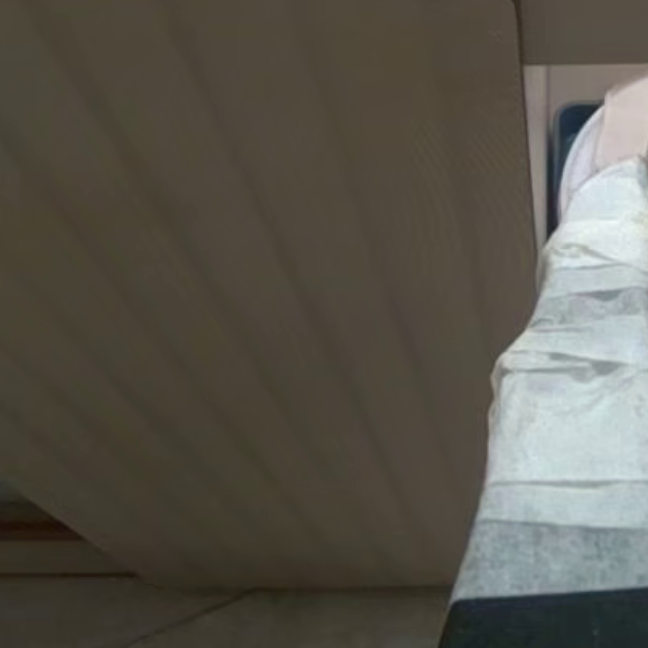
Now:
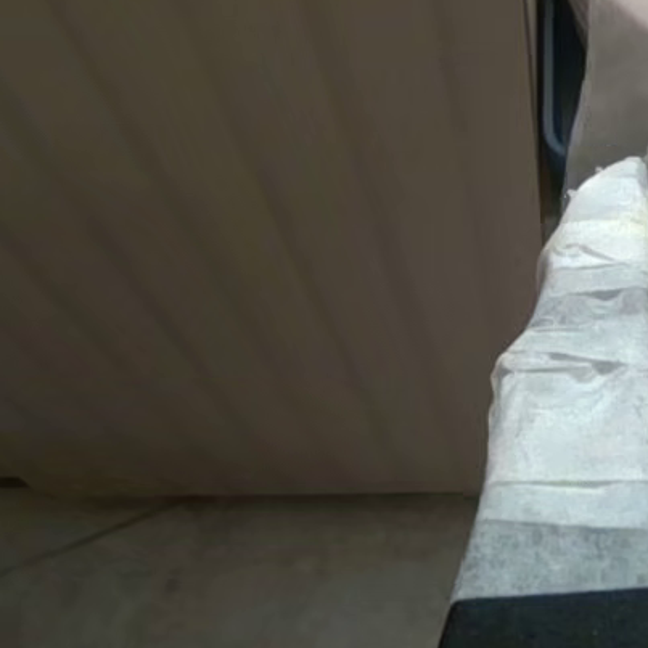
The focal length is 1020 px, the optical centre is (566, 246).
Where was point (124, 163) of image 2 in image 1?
[280, 417]
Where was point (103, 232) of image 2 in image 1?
[255, 448]
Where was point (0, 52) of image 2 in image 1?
[218, 373]
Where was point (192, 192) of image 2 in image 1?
[321, 430]
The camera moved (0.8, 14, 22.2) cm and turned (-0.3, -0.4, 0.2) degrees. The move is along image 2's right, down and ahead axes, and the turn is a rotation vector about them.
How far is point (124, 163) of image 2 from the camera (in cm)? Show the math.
In image 1: (280, 417)
Lens distortion: small
Without the rotation = (280, 417) rotated by (0.3, 0.4, -0.2) degrees = (288, 412)
Parallax in y = 412 - 163 = 249 px
Pixels from centre = 412 - 246 = 166 px
Depth = (focal length × move down - pixels from centre × move ahead) / parallax = (1020 × 14 - 166 × 22.2) / 249 = (14280 - 3685.2) / 249 = 10594.8 / 249 = 42.5 cm
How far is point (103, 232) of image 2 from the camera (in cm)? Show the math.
In image 1: (255, 448)
Lens distortion: small
Without the rotation = (255, 448) rotated by (0.3, 0.4, -0.2) degrees = (264, 443)
Parallax in y = 443 - 232 = 211 px
Pixels from centre = 443 - 246 = 197 px
Depth = (focal length × move down - pixels from centre × move ahead) / parallax = (1020 × 14 - 197 × 22.2) / 211 = (14280 - 4373.4) / 211 = 9906.6 / 211 = 47.0 cm
